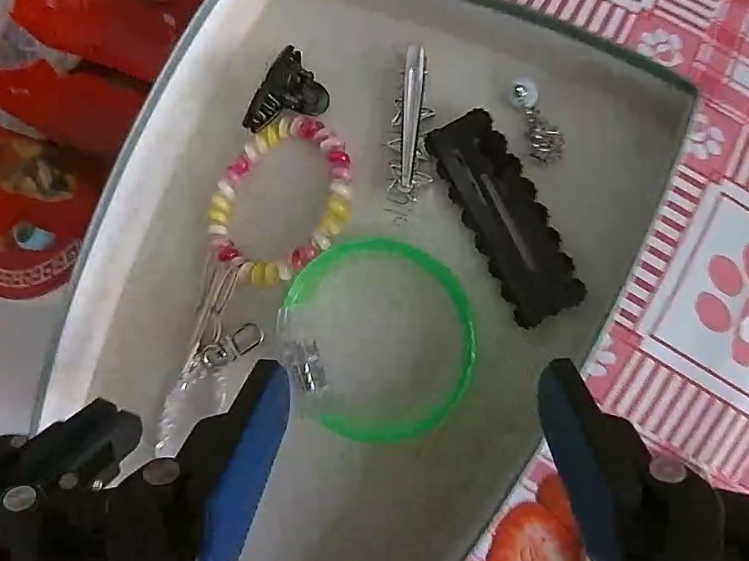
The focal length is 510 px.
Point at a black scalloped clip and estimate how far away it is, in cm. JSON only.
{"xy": [515, 234], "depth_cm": 18.1}
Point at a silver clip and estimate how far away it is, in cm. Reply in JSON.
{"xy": [409, 144], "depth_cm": 19.4}
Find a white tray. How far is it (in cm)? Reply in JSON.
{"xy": [363, 532], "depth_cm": 18.6}
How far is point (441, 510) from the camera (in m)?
0.179
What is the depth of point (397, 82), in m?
0.206
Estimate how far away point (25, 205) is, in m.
0.422
